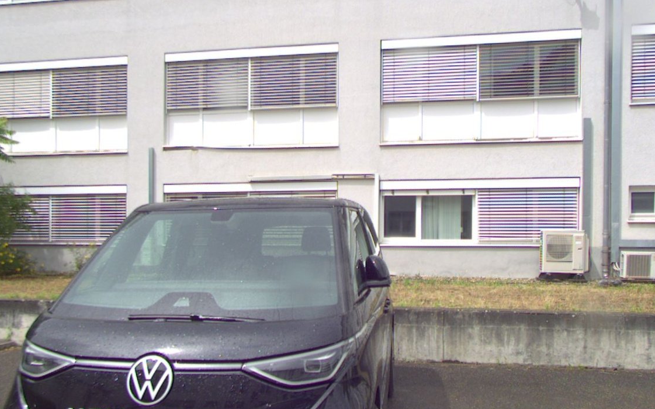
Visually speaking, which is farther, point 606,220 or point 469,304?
point 606,220

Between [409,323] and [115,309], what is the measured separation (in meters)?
5.18

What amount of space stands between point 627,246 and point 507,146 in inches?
125

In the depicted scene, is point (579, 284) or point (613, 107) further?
point (613, 107)

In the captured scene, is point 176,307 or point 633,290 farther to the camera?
point 633,290

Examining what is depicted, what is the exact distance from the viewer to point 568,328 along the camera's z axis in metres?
7.29

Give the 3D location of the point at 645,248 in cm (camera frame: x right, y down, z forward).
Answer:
(661, 91, 1231)

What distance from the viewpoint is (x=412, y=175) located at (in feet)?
43.1

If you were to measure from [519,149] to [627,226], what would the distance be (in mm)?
2706

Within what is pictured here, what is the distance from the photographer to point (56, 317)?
10.1 feet

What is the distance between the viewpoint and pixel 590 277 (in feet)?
38.6

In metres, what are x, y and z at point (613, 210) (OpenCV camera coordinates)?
(6.00, 0.13, 12.45)

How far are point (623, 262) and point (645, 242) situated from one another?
1.88 feet

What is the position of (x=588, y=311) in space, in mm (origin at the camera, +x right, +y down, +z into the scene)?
(3237, 1287, 7269)

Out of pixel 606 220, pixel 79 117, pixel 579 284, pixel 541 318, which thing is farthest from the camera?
pixel 79 117

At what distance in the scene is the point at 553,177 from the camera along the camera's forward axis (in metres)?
12.7

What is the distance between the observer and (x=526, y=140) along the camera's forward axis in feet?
42.1

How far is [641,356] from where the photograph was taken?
7142 millimetres

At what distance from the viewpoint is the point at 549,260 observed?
479 inches

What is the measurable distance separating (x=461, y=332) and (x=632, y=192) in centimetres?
715

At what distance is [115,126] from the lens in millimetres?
14520

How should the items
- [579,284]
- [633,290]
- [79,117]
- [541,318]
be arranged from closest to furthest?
[541,318], [633,290], [579,284], [79,117]

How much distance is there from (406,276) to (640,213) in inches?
201
